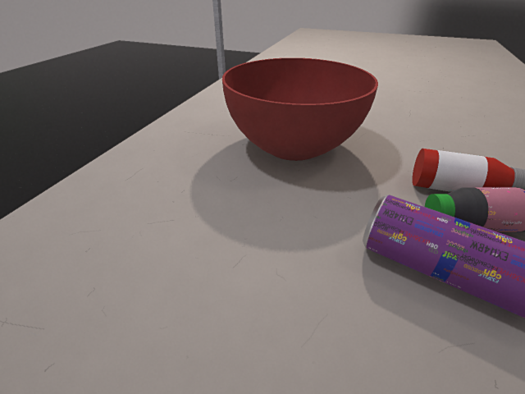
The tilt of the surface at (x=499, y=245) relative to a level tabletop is 12 degrees.
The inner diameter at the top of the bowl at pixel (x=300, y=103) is 18.7 cm.
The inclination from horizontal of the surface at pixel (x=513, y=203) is 36 degrees.
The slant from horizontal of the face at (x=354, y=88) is 80 degrees.
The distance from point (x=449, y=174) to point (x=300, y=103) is 24.2 cm.
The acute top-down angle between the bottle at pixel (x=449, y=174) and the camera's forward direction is 73 degrees.
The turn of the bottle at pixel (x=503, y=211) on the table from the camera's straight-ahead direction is 90 degrees.
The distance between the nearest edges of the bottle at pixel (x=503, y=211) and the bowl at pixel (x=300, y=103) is 11.1 cm.
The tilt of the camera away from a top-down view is 52 degrees.
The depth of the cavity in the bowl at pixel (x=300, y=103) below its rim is 9.7 cm.
